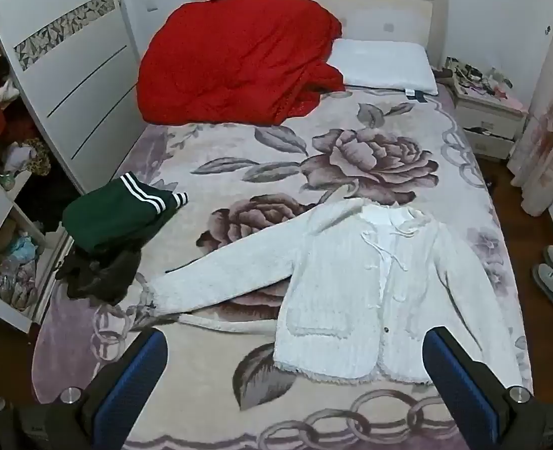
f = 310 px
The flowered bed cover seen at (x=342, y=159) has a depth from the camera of 100.0 centimeters.
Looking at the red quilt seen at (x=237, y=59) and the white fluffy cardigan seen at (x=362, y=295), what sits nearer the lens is the white fluffy cardigan.
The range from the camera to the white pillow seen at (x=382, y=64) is 126.0 centimeters.
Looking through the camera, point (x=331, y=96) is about 122.1 centimeters away.
